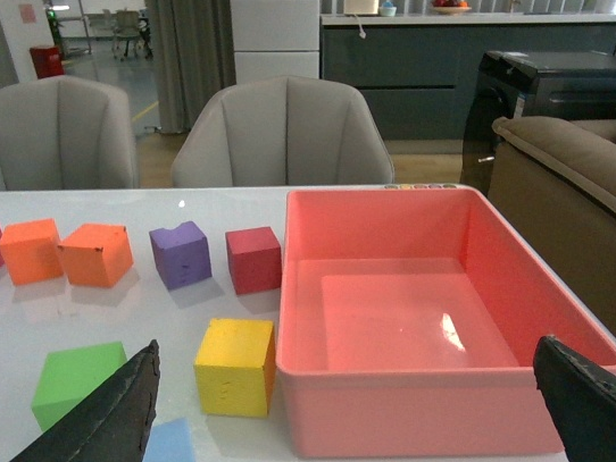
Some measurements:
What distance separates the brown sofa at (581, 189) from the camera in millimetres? 1298 mm
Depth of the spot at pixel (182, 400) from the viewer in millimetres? 413 mm
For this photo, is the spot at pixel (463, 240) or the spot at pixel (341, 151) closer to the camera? the spot at pixel (463, 240)
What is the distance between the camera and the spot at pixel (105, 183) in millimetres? 1027 mm
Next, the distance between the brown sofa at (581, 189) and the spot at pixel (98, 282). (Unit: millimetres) 1281 mm
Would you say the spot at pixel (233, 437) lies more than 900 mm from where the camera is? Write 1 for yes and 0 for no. 0
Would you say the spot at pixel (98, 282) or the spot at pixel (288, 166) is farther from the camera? the spot at pixel (288, 166)
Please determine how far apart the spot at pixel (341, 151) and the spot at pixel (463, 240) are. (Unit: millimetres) 490 mm
